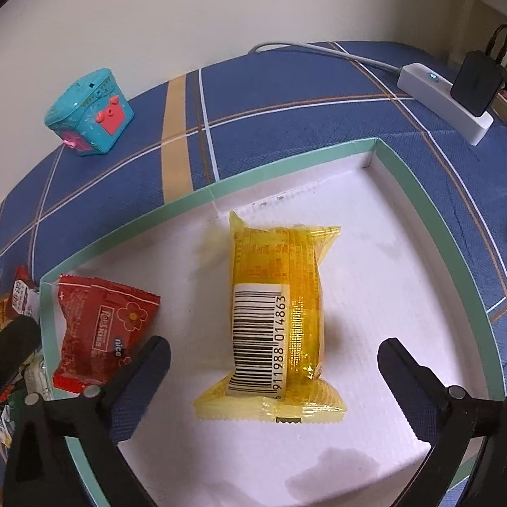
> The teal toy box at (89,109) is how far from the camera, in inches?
6.7 in
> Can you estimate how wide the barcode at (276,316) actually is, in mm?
22 mm
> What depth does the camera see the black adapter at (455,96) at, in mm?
163 mm
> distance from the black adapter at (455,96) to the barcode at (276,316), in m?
0.281 m
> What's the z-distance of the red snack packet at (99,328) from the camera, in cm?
11.8 cm
